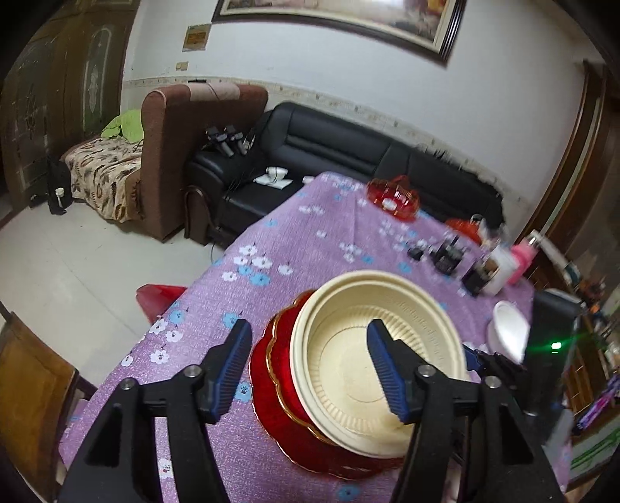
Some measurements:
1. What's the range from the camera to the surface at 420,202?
139.8 centimetres
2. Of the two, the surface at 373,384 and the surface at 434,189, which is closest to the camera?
The surface at 373,384
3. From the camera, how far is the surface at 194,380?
7.1 centimetres
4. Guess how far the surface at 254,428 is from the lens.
18.2 centimetres
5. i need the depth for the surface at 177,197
120.8 centimetres
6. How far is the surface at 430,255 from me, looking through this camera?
50.4 centimetres
